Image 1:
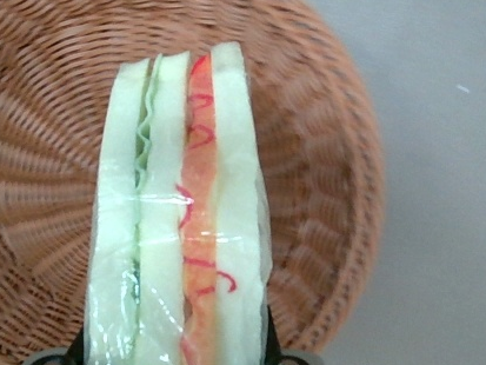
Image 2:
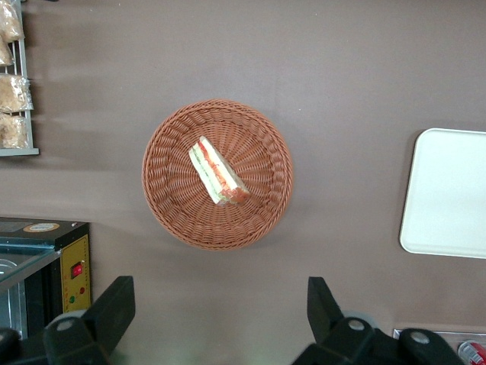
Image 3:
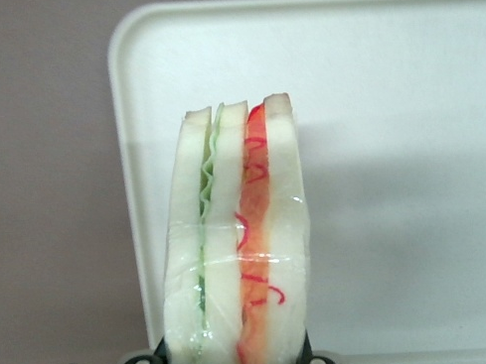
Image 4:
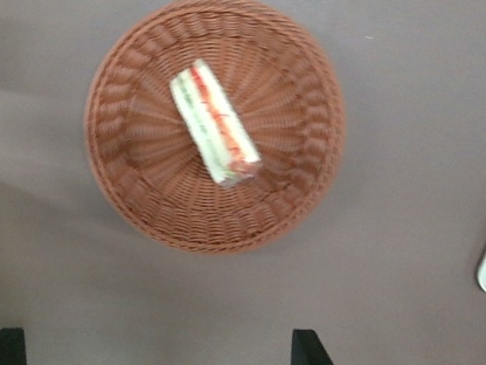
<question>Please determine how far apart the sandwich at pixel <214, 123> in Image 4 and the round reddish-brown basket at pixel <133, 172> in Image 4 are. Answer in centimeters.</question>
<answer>14.6 centimetres</answer>
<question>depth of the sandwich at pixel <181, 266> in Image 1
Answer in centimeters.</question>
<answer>11.9 centimetres</answer>
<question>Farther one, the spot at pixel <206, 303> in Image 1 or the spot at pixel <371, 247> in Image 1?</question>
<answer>The spot at pixel <371, 247> in Image 1</answer>
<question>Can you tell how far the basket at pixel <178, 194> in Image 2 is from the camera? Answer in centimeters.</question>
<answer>62.1 centimetres</answer>
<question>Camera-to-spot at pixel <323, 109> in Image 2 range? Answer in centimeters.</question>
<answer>59.9 centimetres</answer>
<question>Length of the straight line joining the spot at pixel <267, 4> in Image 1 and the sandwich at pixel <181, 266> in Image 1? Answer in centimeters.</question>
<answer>15.1 centimetres</answer>
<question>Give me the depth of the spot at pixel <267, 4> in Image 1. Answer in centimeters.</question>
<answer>22.1 centimetres</answer>
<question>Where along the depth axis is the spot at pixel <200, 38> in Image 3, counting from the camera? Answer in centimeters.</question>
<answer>24.5 centimetres</answer>
